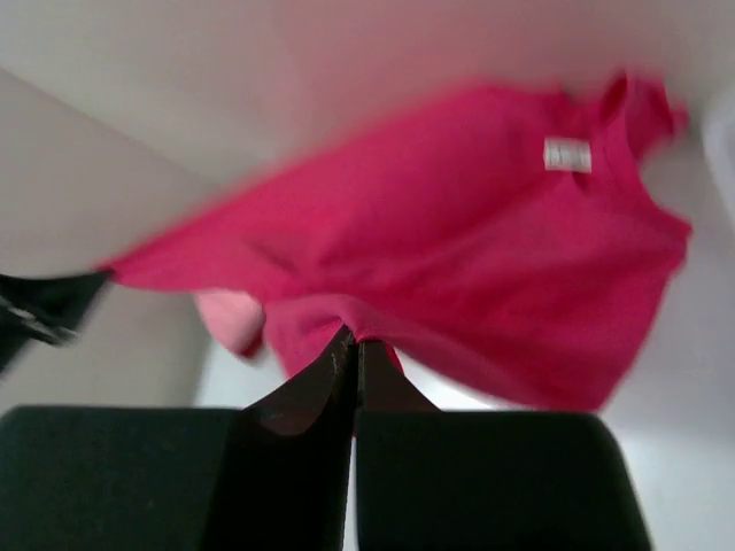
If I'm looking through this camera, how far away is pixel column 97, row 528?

approximately 0.029 m

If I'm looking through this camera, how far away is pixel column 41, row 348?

approximately 0.709 m

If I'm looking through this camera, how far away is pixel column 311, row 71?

approximately 0.514 m

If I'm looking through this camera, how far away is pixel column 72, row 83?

approximately 0.642 m

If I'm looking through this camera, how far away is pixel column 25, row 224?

approximately 0.690 m

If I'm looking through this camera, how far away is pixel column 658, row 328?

approximately 0.447 m

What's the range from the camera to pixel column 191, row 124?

approximately 0.696 m

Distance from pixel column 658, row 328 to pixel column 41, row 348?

approximately 0.859 m

